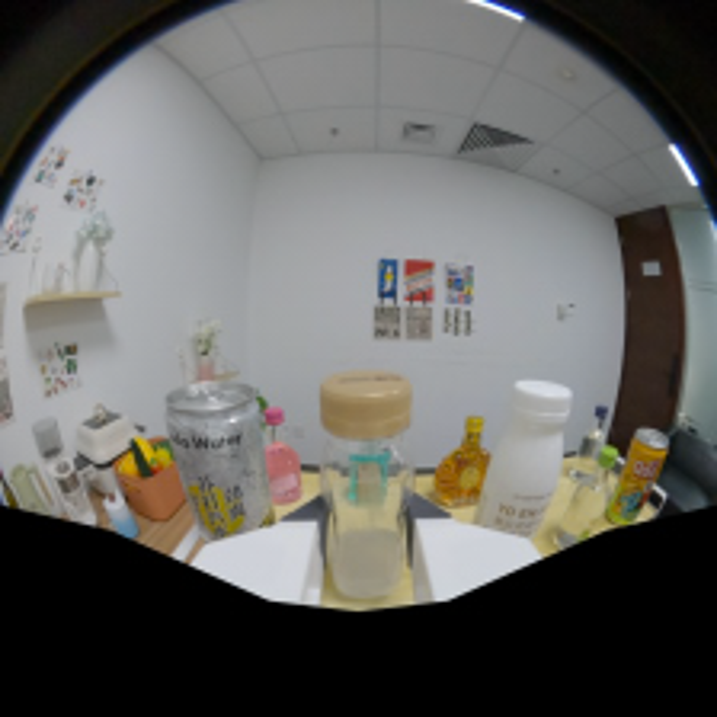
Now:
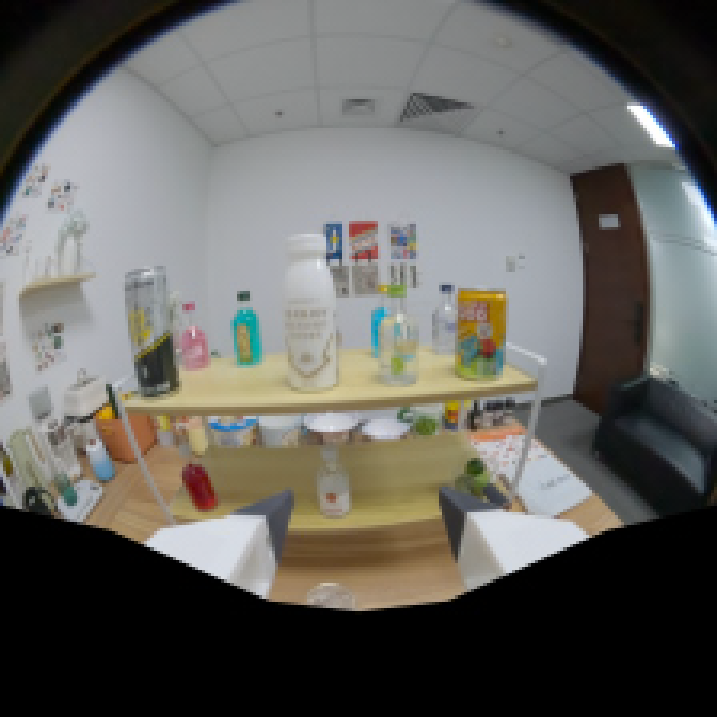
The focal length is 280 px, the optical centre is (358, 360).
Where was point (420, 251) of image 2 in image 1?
[476, 296]
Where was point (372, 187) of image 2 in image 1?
[430, 223]
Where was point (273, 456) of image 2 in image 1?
hidden
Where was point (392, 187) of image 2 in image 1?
[450, 224]
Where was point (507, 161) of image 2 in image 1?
[560, 202]
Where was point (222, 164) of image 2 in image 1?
[270, 182]
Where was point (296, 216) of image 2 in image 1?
[348, 247]
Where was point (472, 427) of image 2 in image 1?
hidden
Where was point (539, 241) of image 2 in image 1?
[588, 289]
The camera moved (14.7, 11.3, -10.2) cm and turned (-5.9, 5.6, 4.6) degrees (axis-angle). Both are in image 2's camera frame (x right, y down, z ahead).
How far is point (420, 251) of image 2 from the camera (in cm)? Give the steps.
Match in image 1: (476, 296)
Lens distortion: too large to triangulate
Depth ≈ 198.4 cm
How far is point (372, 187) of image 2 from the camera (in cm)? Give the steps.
Match in image 1: (430, 223)
Lens distortion: too large to triangulate
Depth ≈ 183.4 cm
